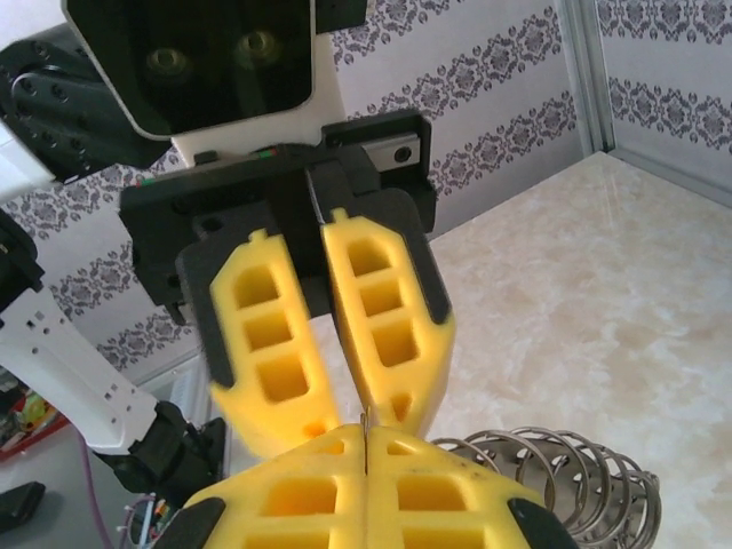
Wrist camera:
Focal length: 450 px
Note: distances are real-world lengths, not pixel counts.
I'm wondering how far the point at x=66, y=399 is from the point at x=142, y=408.
=> About 3.2 in.
I'm wondering how far the point at x=60, y=26 is from the point at x=699, y=219.
=> About 25.6 in.
I'm wondering how far the point at x=119, y=530 is from the point at x=622, y=270.
=> About 28.1 in.
